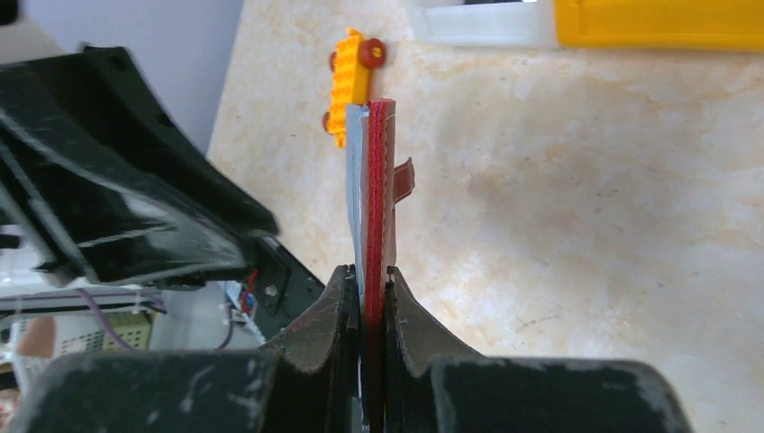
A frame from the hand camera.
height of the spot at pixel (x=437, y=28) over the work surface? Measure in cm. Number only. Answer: 3.6
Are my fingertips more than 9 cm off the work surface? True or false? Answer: True
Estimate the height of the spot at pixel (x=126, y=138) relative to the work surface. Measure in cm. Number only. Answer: 22.6
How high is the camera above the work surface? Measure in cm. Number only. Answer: 27.0
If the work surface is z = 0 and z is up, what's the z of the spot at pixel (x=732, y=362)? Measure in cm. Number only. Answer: 0.0
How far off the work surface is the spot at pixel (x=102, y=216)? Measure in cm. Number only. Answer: 23.2
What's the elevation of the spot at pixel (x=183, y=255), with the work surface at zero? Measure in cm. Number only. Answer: 20.5
